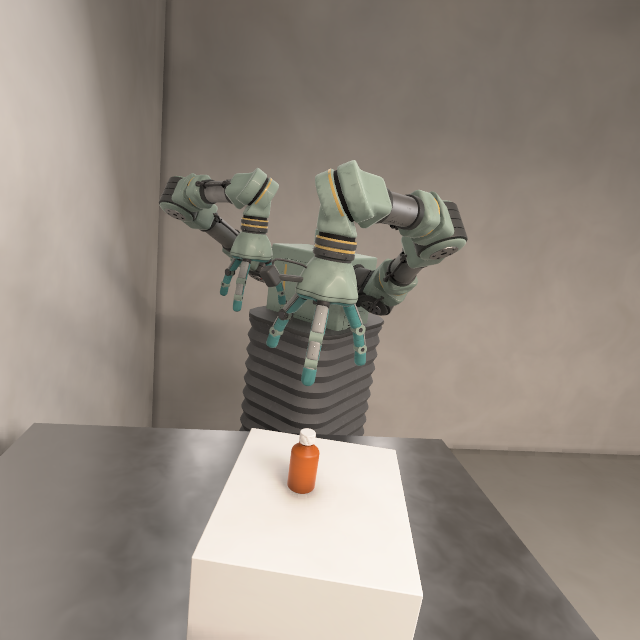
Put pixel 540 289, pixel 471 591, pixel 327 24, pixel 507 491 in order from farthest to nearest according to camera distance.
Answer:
pixel 540 289, pixel 507 491, pixel 327 24, pixel 471 591

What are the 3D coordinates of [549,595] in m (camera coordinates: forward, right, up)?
(0.695, 0.378, -0.454)

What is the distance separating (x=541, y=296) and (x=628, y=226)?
0.693m

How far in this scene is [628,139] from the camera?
253.0 centimetres

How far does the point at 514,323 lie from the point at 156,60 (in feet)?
8.167

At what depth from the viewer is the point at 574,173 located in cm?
253.7

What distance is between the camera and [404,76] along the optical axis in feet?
7.400

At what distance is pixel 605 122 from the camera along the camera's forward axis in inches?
97.70

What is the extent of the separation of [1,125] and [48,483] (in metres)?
0.699

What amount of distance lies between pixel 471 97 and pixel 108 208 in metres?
1.984

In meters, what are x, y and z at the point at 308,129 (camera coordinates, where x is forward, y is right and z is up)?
(2.256, -0.061, 1.019)

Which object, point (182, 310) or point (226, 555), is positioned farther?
point (182, 310)

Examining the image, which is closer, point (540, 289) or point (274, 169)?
point (274, 169)

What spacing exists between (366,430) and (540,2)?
2.639 m

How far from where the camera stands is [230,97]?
2.162m

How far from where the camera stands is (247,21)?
2.084 m

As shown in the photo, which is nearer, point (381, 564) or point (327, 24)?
point (381, 564)

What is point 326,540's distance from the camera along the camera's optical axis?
1.839ft

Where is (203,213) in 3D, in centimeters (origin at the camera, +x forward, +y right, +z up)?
(111.0, -30.7, 28.0)

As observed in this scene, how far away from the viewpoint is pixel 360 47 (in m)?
2.188

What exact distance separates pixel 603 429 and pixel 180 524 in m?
3.331

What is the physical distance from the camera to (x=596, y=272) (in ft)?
8.979

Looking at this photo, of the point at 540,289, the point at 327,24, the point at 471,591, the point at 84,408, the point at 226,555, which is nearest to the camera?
the point at 226,555
